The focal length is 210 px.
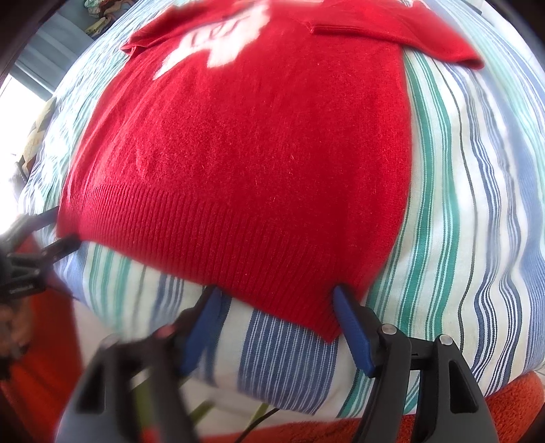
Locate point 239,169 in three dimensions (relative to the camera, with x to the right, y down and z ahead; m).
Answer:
(-0.022, -0.037, 0.114)

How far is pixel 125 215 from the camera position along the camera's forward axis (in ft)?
0.38

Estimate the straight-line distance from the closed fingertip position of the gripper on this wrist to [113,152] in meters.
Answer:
0.18

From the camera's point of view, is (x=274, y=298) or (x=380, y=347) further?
(x=274, y=298)

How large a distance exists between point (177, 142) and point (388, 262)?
0.490 ft

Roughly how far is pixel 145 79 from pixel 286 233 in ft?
0.72

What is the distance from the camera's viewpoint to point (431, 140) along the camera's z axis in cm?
9.4

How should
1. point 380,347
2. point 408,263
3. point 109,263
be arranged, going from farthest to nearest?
point 109,263
point 408,263
point 380,347

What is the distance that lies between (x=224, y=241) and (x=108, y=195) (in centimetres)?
10.8

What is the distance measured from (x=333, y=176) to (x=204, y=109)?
0.10 meters

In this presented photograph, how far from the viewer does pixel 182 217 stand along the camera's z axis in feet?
0.37

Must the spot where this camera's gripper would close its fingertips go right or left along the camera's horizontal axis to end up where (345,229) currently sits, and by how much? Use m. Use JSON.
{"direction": "right", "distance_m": 0.034}

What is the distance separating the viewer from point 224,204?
0.11m

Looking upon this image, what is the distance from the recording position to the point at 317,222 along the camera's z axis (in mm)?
108

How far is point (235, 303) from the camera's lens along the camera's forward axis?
0.11m

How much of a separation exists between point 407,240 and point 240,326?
10.3cm

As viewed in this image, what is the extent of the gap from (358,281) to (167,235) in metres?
0.11

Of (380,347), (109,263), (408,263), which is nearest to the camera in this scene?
(380,347)

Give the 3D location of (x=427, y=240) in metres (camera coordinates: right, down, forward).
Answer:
(0.081, 0.003, 0.094)

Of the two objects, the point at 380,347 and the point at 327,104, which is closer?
the point at 380,347

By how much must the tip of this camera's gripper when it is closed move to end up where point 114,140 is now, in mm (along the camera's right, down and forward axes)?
(-150, -123, 5)

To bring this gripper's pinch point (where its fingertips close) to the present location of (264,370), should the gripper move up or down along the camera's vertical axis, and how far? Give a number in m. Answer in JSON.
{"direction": "down", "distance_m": 0.040}

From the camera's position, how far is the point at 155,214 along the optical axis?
0.373 feet

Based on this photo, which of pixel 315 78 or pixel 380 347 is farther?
pixel 315 78

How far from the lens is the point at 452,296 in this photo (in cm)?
8.1

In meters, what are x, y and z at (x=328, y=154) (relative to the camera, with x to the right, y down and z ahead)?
(0.027, -0.044, 0.108)

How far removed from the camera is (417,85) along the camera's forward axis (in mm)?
92
